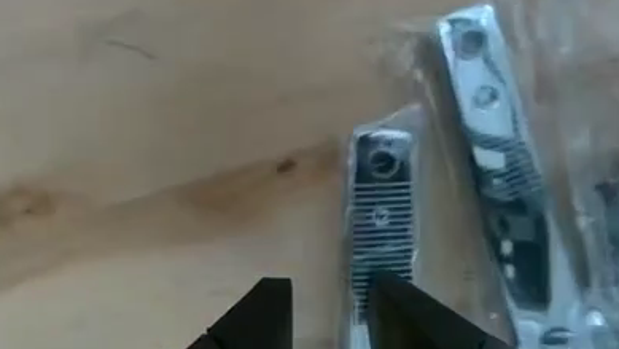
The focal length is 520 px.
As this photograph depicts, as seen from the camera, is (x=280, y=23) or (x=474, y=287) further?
(x=474, y=287)

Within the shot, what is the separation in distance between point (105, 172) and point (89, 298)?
0.03m

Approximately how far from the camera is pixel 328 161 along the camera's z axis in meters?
0.11

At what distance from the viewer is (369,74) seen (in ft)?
0.33

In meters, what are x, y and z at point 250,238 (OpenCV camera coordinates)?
(-0.013, 0.014, 0.110)

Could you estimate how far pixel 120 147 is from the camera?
3.92 inches

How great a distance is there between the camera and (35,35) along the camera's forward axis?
91mm

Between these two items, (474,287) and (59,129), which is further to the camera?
(474,287)

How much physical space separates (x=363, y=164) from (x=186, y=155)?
0.04 m

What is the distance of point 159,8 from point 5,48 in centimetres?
2.9

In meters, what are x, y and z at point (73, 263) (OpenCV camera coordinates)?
(-0.050, 0.019, 0.107)

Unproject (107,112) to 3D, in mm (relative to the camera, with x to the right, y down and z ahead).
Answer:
(-39, -12, 97)

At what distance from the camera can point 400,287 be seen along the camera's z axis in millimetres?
95

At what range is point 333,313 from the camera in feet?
0.38

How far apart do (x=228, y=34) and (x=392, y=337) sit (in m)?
0.06

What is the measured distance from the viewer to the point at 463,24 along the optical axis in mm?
100

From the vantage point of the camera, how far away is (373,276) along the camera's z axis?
0.350 feet

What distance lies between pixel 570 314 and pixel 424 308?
0.164 ft

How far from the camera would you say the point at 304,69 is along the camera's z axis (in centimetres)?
9.9

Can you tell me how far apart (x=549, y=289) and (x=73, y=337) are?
10.6 centimetres
